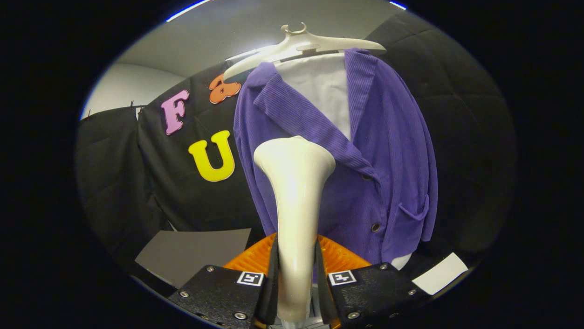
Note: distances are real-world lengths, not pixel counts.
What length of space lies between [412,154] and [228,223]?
103.4cm

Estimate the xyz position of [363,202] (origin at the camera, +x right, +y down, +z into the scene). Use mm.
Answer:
(124, 74, 237)

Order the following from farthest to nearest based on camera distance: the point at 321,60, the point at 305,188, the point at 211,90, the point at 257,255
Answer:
the point at 211,90
the point at 321,60
the point at 305,188
the point at 257,255

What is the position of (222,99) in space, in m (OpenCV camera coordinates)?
(-0.424, -0.457, 0.780)

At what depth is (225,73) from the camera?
10.23 inches

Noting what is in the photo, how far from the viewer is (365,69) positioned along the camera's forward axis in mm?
190

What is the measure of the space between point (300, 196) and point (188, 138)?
968mm

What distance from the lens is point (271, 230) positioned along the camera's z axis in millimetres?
283

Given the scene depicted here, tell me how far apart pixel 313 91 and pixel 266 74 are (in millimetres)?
88

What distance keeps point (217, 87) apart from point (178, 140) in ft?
1.500

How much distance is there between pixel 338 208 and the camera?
248 mm

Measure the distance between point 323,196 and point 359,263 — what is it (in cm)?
17.4

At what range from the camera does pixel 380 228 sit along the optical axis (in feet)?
0.766

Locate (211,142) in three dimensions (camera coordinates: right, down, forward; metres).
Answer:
(-0.482, -0.157, 0.817)

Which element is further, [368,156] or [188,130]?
[188,130]

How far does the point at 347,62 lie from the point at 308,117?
149mm

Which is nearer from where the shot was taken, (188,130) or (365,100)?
(365,100)

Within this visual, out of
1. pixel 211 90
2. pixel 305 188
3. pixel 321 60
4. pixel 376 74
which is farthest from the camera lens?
pixel 211 90

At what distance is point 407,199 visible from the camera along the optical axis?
8.72 inches

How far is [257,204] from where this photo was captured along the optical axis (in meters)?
0.282

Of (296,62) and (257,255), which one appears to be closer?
(257,255)

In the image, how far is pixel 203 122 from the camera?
795 mm

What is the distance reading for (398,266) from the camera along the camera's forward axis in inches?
9.47
